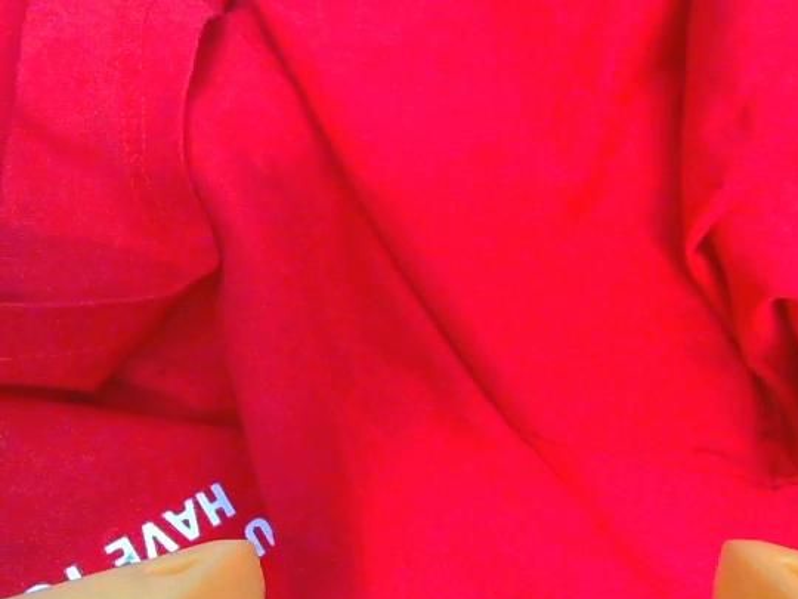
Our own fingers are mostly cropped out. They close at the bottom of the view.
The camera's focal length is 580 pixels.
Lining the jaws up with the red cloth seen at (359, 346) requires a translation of 0.04 m left and 0.00 m up.
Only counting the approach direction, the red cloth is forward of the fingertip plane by 0.08 m.
